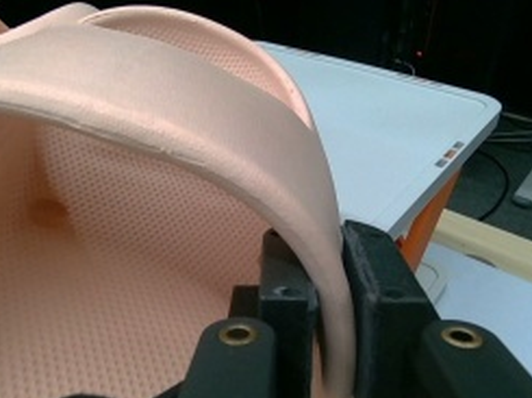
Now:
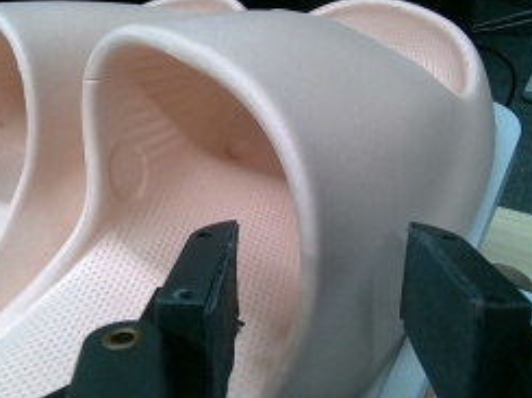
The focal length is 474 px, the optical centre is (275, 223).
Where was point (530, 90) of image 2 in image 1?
[520, 195]
